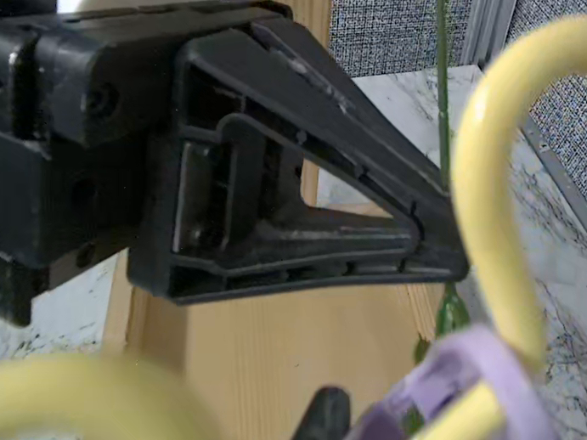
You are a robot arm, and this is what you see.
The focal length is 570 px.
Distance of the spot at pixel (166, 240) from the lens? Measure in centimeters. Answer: I'd estimate 15 cm.
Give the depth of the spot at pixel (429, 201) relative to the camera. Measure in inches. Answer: Depth: 5 in.
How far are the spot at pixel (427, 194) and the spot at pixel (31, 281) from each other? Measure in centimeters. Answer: About 9 cm.
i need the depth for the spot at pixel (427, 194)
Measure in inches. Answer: It's 5 in away.
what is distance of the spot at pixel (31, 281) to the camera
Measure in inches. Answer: About 6 in from the camera.
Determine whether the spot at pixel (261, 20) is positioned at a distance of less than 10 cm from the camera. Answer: no
